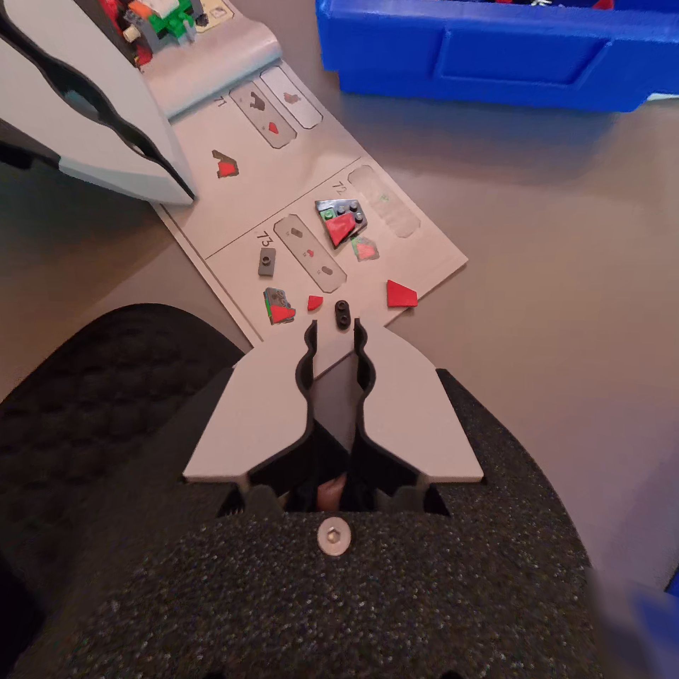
The spot at 513,254 lies at roughly 17 cm from the camera.
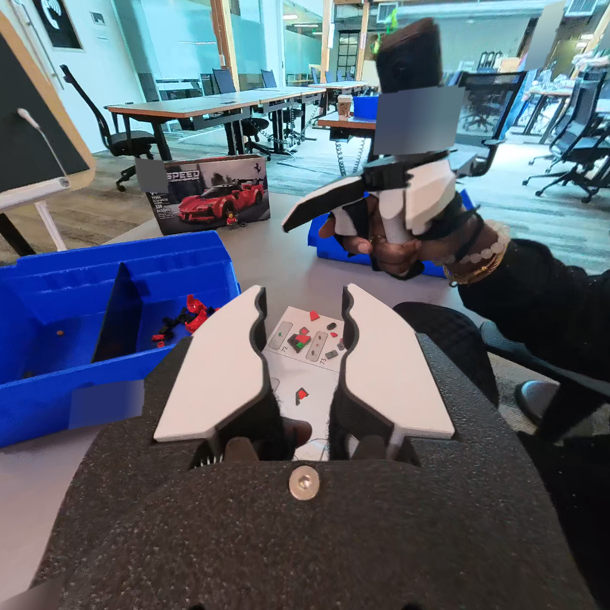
The spot at 89,122 lies at roughly 380 cm from the camera.
